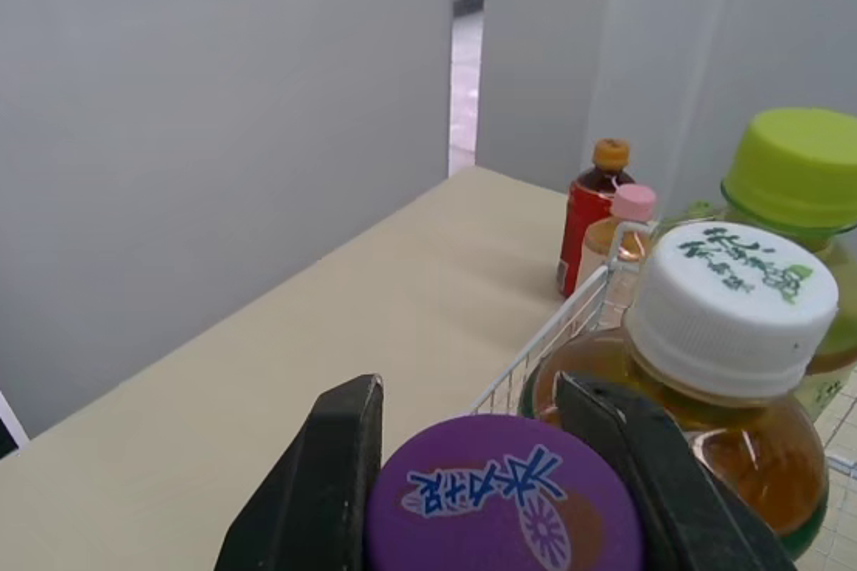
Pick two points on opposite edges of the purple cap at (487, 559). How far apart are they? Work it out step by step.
Physical size ≈ 2.8 cm
Opposite edges: (368, 559), (641, 559)
Size in pixels = 641 − 368 = 273 px
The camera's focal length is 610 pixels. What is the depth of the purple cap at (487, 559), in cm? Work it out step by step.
Depth = focal length × physical size / size in pixels = 610 × 2.8 / 273 = 6.3 cm
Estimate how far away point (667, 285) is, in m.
0.10
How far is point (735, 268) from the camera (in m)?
0.10
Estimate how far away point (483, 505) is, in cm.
6.7
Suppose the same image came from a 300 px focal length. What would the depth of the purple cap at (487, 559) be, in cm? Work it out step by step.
Depth = focal length × physical size / size in pixels = 300 × 2.8 / 273 = 3.1 cm
